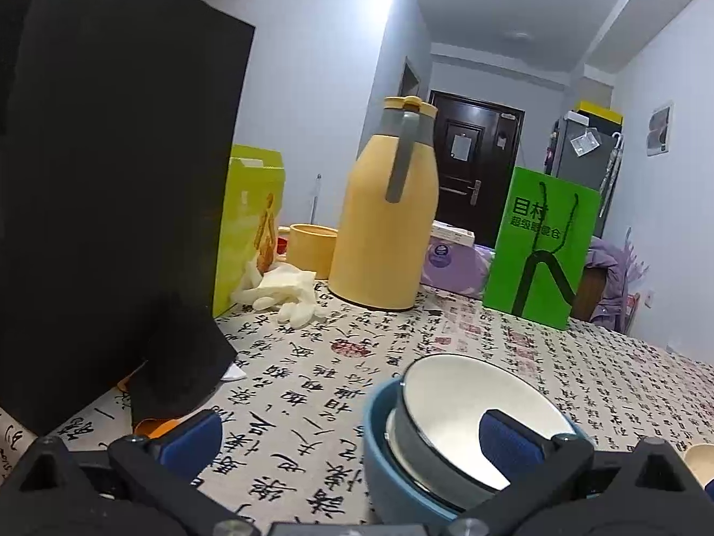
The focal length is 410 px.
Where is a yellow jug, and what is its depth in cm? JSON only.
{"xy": [391, 198], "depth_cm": 52.3}
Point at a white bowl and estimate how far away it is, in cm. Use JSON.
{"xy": [445, 391], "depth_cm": 23.4}
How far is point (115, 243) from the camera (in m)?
0.252
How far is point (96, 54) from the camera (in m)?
0.176
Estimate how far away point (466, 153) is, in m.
4.523
